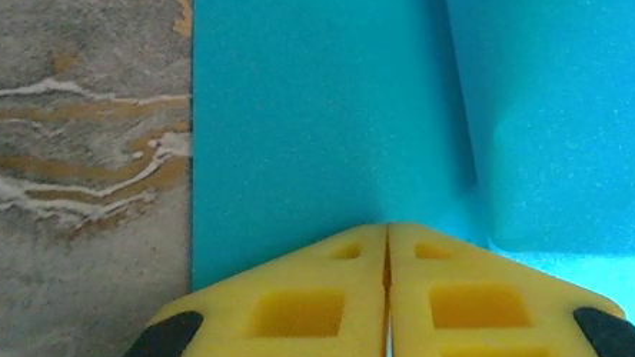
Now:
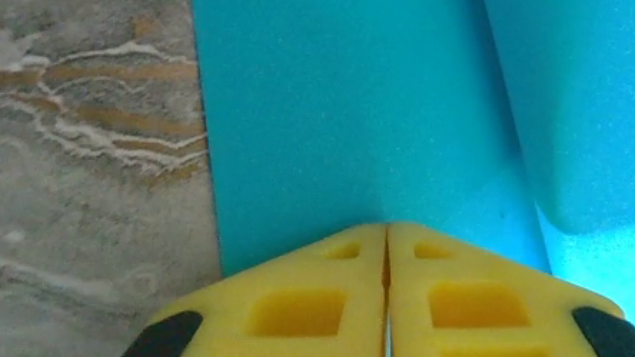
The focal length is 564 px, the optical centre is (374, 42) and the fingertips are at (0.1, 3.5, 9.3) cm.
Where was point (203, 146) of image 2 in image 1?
[134, 191]
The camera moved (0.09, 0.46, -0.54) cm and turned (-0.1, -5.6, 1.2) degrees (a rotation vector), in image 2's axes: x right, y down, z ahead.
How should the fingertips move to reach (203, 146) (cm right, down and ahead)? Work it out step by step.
In image 1: (134, 191)
Lens distortion: small
With the camera's turn undone = (134, 191) rotated by (0.1, 5.6, -1.2) degrees = (200, 189)
Disparity in y = 189 − 146 = 43 px
Pixels from centre = 189 − 42 = 147 px
Depth = (focal length × move down − pixels from centre × move ahead) ÷ disparity = (564 × 0.46 − 147 × (-0.54)) ÷ 43 = (259.44 − (-79.38)) ÷ 43 = 338.82 ÷ 43 = 7.9 cm
Right of the camera = (x − centre x) × depth ÷ focal length = (203 − 374) × 7.9 ÷ 564 = -2.4 cm
Down from the camera = (y − centre y) × depth ÷ focal length = (146 − 42) × 7.9 ÷ 564 = 1.5 cm
From the fingertips = (right, down, depth) − fingertips = (-2.4, 1.5, 7.9) − (0.1, 3.5, 9.3) = (-2.5, -2.0, -1.4) cm
Would the fingertips close on that exact spot? no
